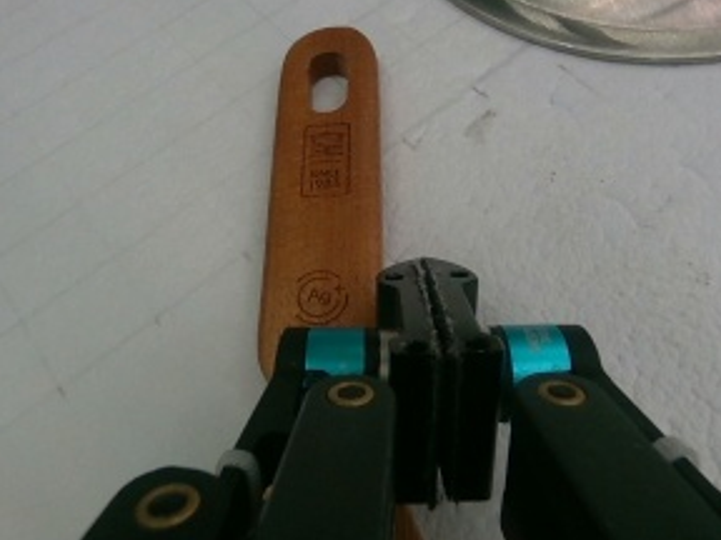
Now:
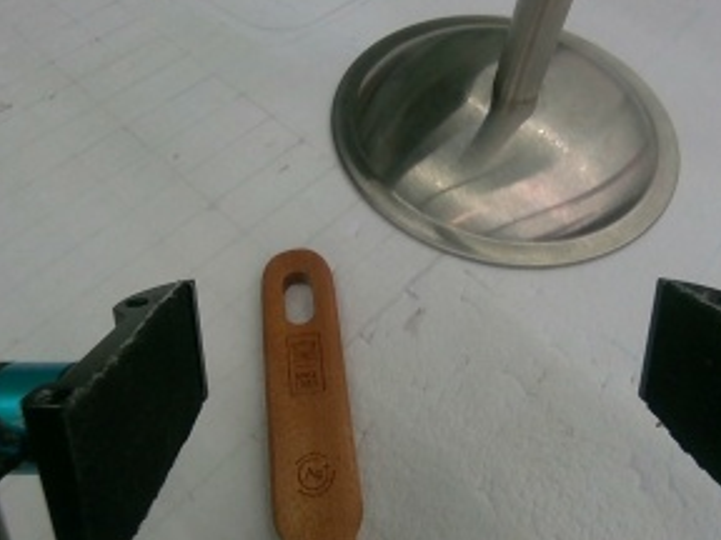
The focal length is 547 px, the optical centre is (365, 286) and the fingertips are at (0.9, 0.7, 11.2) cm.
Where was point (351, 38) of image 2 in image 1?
out of view
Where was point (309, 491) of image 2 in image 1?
[310, 318]
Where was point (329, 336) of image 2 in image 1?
[363, 127]
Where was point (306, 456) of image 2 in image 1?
[312, 273]
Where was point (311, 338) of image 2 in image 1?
[338, 130]
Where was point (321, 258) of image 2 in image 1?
[365, 38]
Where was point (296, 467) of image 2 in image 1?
[297, 286]
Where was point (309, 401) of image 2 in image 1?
[325, 205]
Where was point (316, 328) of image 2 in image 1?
[347, 118]
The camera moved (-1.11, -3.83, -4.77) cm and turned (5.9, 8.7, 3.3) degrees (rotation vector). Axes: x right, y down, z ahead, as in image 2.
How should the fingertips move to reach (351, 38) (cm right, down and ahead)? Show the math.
Match in image 1: out of view, so can't triangulate
Estimated depth: about 26.3 cm
Right of the camera = (x - centre x) * depth / focal length = (351 - 365) * 26.3 / 547 = -0.7 cm
Down from the camera = (y - centre y) * depth / focal length = (38 - 286) * 26.3 / 547 = -11.9 cm
From the fingertips = (right, down, depth) - fingertips = (-0.7, -11.9, 26.3) - (0.9, 0.7, 11.2) = (-1.6, -12.6, 15.1) cm
Between the fingers? no
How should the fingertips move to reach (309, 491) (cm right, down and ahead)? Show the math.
Match in image 1: (310, 318)
Lens distortion: small
With the camera's turn undone = (310, 318) rotated by (-5.9, -8.7, -3.3) degrees = (227, 383)
Parallax in y = 383 - 491 = -108 px
Pixels from centre = 383 - 286 = 97 px
Depth = (focal length * move down - pixels from centre * move ahead) / parallax = (547 * (-3.83) - 97 * (-4.77)) / (-108) = (-2095.01 - (-462.69)) / (-108) = -1632.32 / (-108) = 15.1 cm
Right of the camera = (x - centre x) * depth / focal length = (309 - 365) * 15.1 / 547 = -1.5 cm
Down from the camera = (y - centre y) * depth / focal length = (491 - 286) * 15.1 / 547 = 5.7 cm
From the fingertips = (right, down, depth) - fingertips = (-1.5, 5.7, 15.1) - (0.9, 0.7, 11.2) = (-2.4, 5.0, 3.9) cm
Between the fingers? no
